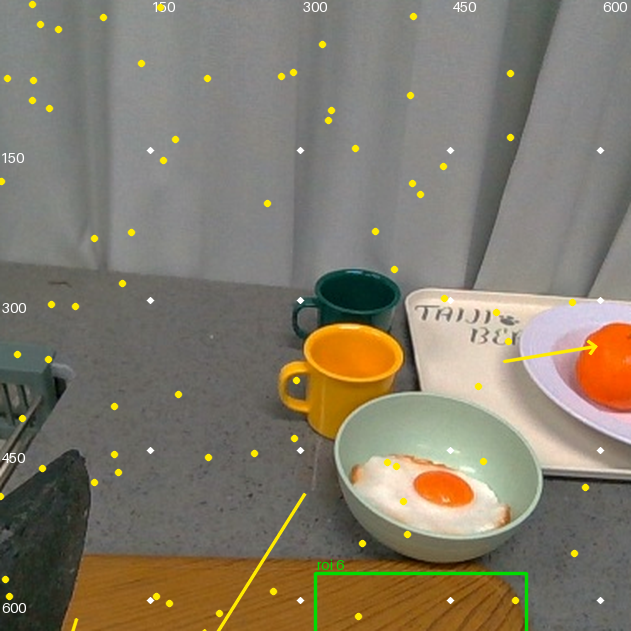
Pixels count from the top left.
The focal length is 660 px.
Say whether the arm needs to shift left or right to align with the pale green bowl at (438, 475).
Right
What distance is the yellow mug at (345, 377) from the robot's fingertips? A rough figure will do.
39 cm
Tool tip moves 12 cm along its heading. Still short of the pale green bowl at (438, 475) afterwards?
Yes
